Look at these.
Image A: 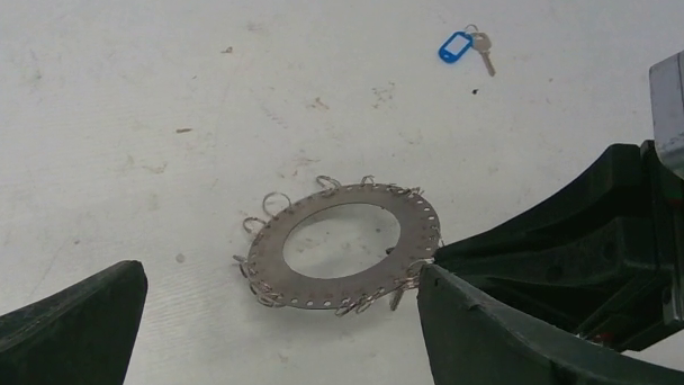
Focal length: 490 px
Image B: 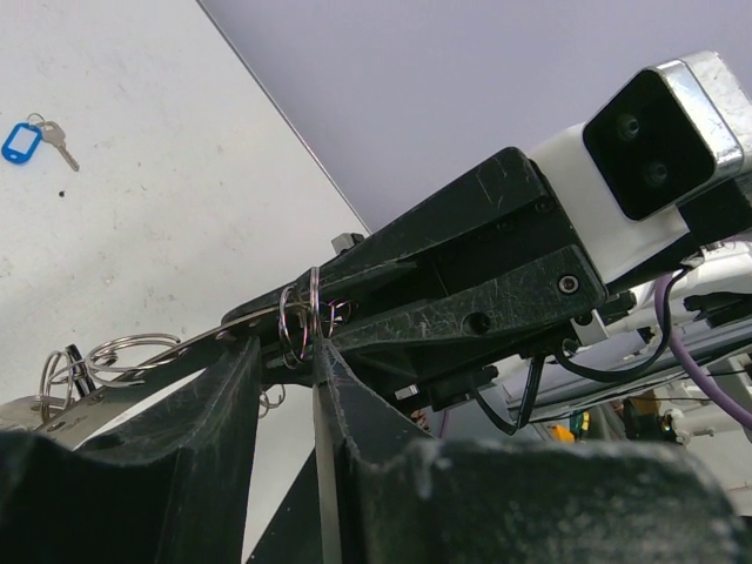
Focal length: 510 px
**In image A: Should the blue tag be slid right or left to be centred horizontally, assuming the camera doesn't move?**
left

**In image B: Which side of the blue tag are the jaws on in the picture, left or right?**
right

